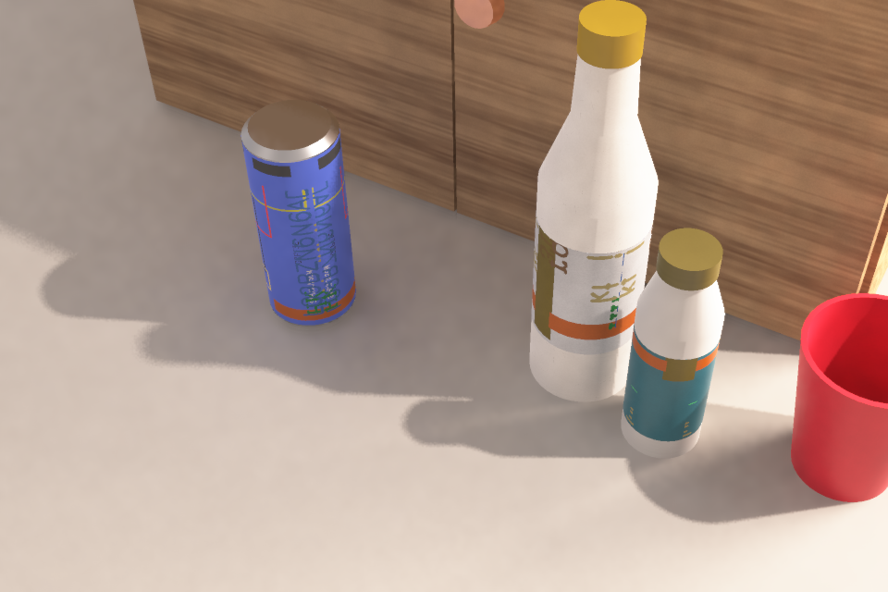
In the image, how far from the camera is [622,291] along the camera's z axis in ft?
2.03

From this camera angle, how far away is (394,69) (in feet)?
2.42

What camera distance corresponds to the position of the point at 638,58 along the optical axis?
1.771 feet

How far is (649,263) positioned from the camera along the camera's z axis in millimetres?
727

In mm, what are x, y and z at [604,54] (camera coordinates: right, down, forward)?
(71, -107, 532)

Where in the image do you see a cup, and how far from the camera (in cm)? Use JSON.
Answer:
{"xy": [834, 416], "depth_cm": 57.7}

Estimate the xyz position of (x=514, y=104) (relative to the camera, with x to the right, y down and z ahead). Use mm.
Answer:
(42, -112, 703)

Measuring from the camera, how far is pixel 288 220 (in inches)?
25.91

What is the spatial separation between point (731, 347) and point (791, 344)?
0.117 feet

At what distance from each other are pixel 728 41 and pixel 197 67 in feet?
1.29

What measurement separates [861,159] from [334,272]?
29.4 centimetres

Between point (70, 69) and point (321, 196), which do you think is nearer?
point (321, 196)

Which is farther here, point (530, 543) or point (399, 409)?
point (399, 409)

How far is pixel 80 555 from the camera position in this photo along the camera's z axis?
612 millimetres

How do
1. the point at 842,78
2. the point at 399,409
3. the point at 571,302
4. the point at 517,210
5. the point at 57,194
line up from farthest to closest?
the point at 57,194 → the point at 517,210 → the point at 399,409 → the point at 571,302 → the point at 842,78

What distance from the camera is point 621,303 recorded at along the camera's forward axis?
62.6 centimetres

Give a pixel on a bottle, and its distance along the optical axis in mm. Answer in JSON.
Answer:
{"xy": [674, 346], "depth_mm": 586}

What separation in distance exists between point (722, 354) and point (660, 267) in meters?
0.15

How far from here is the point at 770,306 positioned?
27.50 inches
